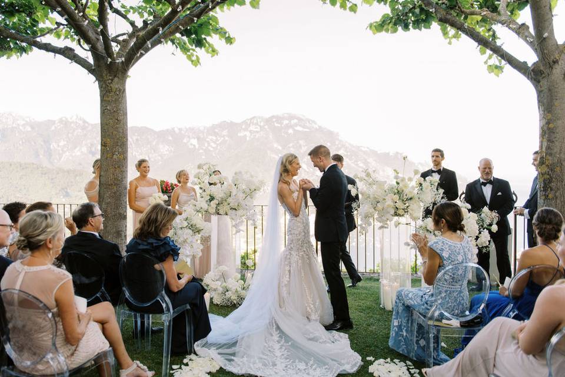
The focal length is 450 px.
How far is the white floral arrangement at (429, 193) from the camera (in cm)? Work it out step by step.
Edges: (431, 176), (431, 210)
Real span: about 34.2 cm
Apparent span = 210 - 176 = 34 px
Distance = focal length * real span / apparent span = 450 * 34.2 / 34 = 452.6 cm
